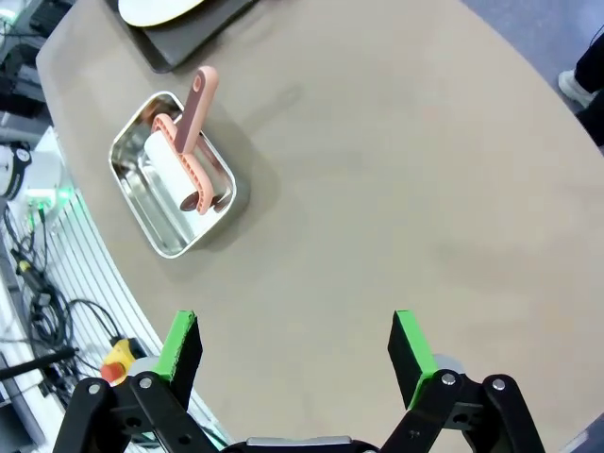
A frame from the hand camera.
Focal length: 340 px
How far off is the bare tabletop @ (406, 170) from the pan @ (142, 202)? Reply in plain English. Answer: A string stretched from the pan @ (142, 202) to the bare tabletop @ (406, 170) would measure 31.9 cm.
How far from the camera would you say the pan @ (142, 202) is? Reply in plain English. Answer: Looking through the camera, the pan @ (142, 202) is about 40.0 cm away.
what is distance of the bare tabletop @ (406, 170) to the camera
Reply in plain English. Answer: The bare tabletop @ (406, 170) appears at a camera distance of 34.8 cm.
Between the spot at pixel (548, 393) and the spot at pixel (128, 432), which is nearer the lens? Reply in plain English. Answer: For the spot at pixel (128, 432) versus the spot at pixel (548, 393), closer to the camera is the spot at pixel (128, 432).
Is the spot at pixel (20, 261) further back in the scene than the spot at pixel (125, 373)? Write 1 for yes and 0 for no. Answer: 1
